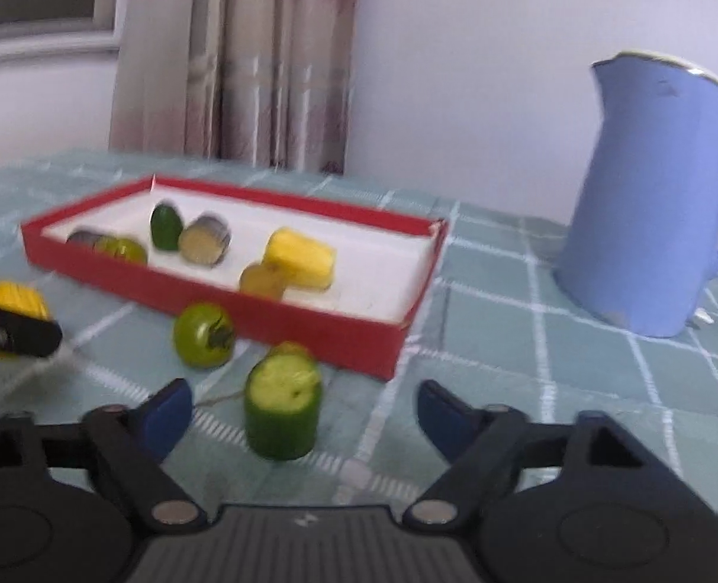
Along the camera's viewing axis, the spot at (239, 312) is 0.237 m out.
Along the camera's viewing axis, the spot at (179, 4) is 0.752 m out.
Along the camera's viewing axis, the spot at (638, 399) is 0.244 m out.
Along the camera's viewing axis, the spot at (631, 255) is 0.315 m out.
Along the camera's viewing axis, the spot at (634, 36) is 0.813 m out.
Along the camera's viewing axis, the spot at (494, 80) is 1.053 m out.
